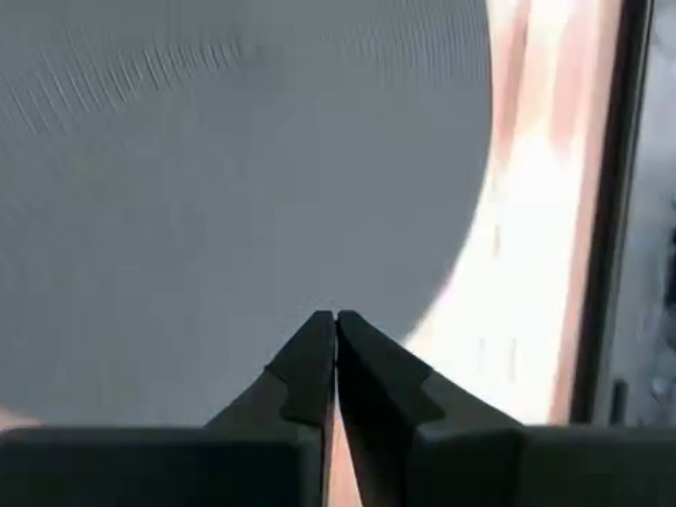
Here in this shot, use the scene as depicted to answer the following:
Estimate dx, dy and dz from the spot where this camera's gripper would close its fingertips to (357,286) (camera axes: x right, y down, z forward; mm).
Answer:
(9, -1, 136)

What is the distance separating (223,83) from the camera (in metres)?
0.20

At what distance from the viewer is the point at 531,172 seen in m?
0.36

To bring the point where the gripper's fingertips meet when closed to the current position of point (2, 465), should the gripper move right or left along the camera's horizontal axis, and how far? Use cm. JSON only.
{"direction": "left", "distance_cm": 2.5}

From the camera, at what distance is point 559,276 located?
389 millimetres

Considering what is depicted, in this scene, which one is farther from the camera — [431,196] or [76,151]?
[431,196]

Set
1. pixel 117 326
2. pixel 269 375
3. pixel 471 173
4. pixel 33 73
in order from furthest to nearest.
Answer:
pixel 471 173 → pixel 117 326 → pixel 33 73 → pixel 269 375

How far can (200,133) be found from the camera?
0.635 feet

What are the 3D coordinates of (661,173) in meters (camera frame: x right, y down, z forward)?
(1.356, -0.335, 2.033)

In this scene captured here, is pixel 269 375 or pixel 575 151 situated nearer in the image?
pixel 269 375

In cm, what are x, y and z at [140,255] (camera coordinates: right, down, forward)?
(-8.1, 0.1, 18.0)

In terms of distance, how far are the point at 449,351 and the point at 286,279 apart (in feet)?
0.46

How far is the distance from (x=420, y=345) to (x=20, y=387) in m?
0.21

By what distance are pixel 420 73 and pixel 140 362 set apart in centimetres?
21.7

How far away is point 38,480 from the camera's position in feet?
0.10

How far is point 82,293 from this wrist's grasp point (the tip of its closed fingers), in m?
0.11

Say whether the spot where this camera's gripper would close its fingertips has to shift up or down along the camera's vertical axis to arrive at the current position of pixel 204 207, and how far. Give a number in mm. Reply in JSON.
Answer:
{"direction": "up", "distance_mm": 39}

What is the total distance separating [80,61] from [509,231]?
0.952ft

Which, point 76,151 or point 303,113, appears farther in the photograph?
point 303,113

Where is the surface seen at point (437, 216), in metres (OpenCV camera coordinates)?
(0.059, -0.022, 0.280)

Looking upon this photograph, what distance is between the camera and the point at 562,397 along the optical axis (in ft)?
1.32

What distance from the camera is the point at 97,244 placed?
0.17m

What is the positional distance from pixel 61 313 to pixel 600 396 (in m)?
0.43

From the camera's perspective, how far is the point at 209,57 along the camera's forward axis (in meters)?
0.19

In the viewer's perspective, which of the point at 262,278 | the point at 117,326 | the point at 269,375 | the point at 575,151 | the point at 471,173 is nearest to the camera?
the point at 269,375

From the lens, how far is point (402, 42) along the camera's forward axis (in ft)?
0.86

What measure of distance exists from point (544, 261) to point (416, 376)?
1.108 ft
